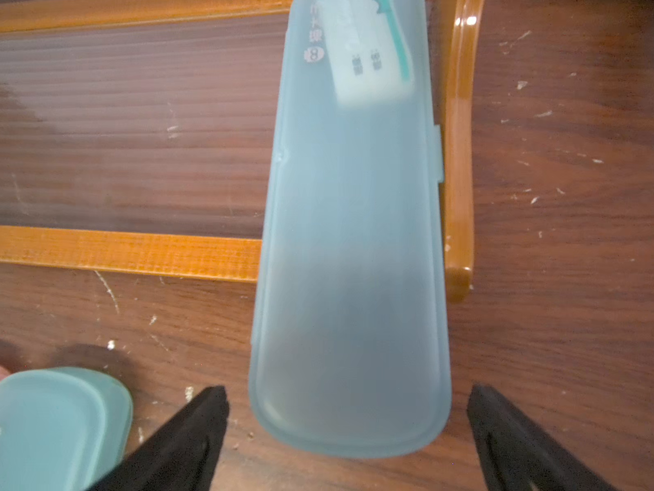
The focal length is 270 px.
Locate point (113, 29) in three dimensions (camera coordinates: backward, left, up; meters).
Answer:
(-0.215, 0.163, 0.153)

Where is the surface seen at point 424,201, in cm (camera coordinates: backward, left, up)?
(-10.9, -3.9, 1.6)

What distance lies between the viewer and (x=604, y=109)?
0.491 ft

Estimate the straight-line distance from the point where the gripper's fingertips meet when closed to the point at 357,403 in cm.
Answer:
0.7

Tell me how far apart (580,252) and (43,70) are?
1.235 ft

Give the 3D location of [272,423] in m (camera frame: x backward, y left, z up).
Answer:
(-0.097, 0.019, -0.059)

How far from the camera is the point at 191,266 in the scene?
138 millimetres

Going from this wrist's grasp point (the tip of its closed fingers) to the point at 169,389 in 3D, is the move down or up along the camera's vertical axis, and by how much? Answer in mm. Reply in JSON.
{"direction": "down", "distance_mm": 22}

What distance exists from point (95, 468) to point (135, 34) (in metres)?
0.26

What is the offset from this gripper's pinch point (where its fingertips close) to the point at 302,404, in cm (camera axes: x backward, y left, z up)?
(-0.2, 1.2, -0.1)

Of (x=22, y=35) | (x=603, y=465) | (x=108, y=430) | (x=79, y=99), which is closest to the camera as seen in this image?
(x=603, y=465)

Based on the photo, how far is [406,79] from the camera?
0.13m

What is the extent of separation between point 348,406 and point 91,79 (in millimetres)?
266

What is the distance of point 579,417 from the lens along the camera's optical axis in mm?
116

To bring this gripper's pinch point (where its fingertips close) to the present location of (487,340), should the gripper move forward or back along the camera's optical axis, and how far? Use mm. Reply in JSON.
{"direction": "forward", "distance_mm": 35}

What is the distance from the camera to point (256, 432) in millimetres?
137

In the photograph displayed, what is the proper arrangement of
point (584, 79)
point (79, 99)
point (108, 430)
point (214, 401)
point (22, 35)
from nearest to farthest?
point (214, 401) < point (108, 430) < point (584, 79) < point (79, 99) < point (22, 35)

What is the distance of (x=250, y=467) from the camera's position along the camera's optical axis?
13.4 centimetres

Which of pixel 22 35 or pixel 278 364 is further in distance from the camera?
pixel 22 35

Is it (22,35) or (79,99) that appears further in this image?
(22,35)

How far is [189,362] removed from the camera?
0.15m

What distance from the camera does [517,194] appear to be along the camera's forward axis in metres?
0.15

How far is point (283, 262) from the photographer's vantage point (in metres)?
0.11

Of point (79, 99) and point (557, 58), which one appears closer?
point (557, 58)

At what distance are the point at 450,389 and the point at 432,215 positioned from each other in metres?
0.06

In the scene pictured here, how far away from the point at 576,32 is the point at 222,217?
239 millimetres

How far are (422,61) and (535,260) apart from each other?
10.7 centimetres
